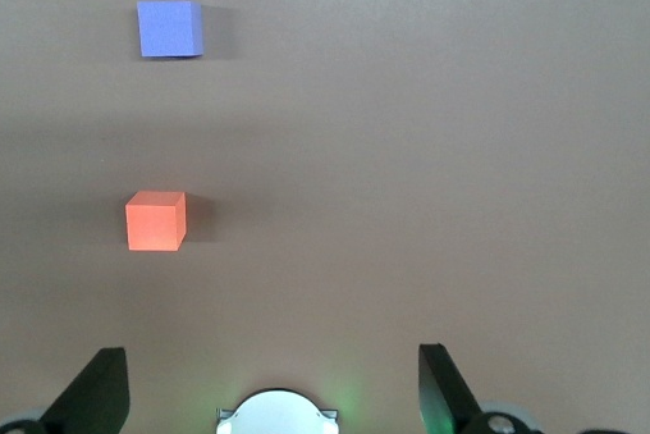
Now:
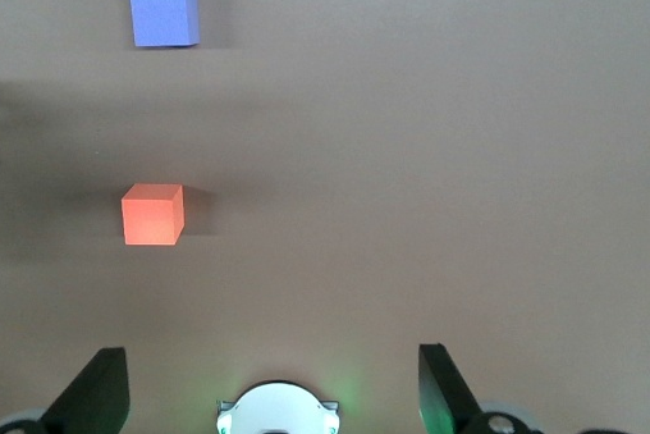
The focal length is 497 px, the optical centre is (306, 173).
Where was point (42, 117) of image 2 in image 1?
[50, 125]
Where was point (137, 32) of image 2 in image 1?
[144, 43]
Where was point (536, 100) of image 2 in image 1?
[529, 110]
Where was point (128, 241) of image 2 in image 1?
[131, 246]
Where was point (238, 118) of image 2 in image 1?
[240, 127]
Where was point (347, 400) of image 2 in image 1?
[346, 408]
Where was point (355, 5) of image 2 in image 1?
[353, 19]
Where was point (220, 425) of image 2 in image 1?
[220, 433]
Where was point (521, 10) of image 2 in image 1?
[513, 24]
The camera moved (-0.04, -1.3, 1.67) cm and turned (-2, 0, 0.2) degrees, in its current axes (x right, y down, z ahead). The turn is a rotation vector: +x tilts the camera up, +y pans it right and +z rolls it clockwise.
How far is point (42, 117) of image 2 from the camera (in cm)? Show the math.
Match in image 1: (50, 125)
Lens distortion: small
Without the rotation = (50, 125) rotated by (2, 0, -0.2) degrees = (49, 108)
Disparity in y = 108 - 117 = -9 px, too small to triangulate
Estimated depth ≈ 62.7 cm
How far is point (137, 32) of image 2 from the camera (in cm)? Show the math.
Match in image 1: (144, 43)
Lens distortion: small
Without the rotation = (144, 43) rotated by (2, 0, -0.2) degrees = (142, 25)
Disparity in y = 25 - 32 = -7 px, too small to triangulate
Estimated depth ≈ 53.8 cm
